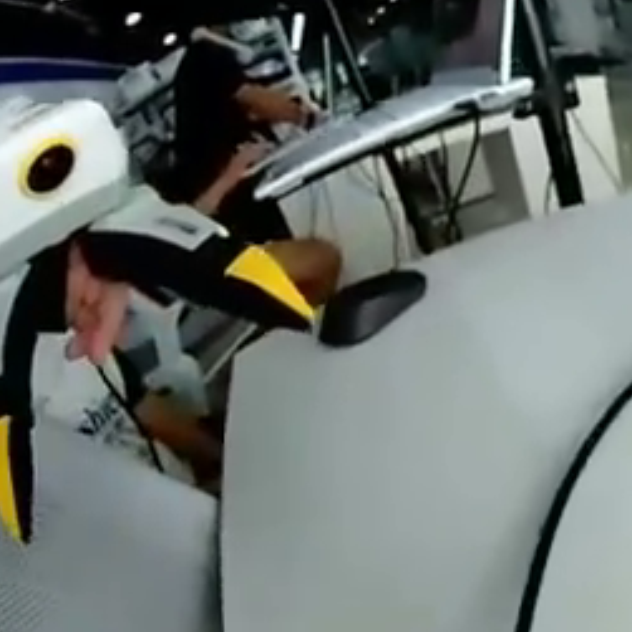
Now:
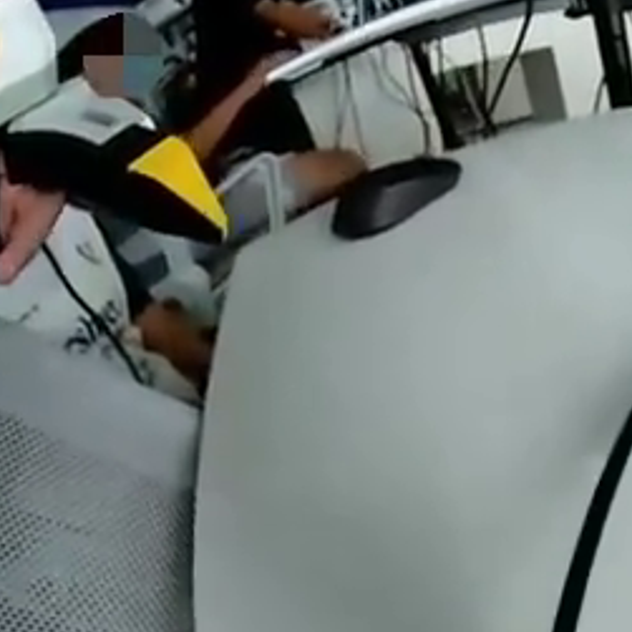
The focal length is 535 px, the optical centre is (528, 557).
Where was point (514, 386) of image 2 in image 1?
[480, 476]
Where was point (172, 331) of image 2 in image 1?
[166, 418]
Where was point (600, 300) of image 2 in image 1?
[547, 398]
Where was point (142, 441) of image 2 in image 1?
[167, 524]
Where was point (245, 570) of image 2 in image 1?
[270, 631]
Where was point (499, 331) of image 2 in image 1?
[466, 429]
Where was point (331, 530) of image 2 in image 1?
[340, 597]
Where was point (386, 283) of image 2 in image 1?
[370, 388]
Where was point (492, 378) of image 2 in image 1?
[462, 470]
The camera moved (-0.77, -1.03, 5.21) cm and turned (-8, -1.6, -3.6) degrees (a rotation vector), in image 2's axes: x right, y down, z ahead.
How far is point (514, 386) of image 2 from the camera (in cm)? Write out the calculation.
In image 1: (480, 476)
Lens distortion: too large to triangulate
Estimated depth: about 20.6 cm
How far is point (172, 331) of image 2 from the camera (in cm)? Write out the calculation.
In image 1: (166, 418)
Lens distortion: too large to triangulate
Estimated depth: about 57.8 cm
